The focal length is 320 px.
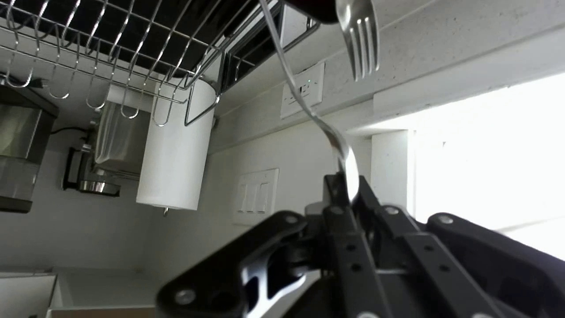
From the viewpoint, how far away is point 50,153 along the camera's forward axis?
1.193 meters

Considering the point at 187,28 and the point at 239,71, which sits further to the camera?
the point at 239,71

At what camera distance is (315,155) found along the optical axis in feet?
1.931

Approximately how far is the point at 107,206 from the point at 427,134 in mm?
1237

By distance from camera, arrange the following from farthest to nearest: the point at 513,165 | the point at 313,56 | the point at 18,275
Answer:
the point at 18,275 → the point at 313,56 → the point at 513,165

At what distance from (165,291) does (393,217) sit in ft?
0.271

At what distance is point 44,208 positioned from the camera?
1.169m

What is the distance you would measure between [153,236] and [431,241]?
134.6cm

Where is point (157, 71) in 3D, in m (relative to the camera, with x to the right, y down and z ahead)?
(-0.215, -0.150, 0.545)

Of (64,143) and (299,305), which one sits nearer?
(299,305)

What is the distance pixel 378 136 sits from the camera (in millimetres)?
465

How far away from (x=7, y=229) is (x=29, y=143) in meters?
0.378

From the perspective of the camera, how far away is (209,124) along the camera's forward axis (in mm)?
747

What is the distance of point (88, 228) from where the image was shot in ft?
4.051

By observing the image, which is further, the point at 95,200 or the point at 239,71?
the point at 95,200

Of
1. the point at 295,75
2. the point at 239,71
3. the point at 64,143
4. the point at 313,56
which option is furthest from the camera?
the point at 64,143

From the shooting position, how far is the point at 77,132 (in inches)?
48.88

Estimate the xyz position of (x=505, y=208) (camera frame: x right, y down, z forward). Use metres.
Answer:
(0.264, 0.058, 0.388)

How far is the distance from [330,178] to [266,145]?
57.8 cm

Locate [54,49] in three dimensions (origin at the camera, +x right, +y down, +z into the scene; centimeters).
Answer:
(-35.3, -17.0, 49.8)

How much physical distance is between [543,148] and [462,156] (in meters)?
0.092

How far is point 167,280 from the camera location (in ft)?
3.533

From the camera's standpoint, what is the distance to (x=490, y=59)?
35.7cm
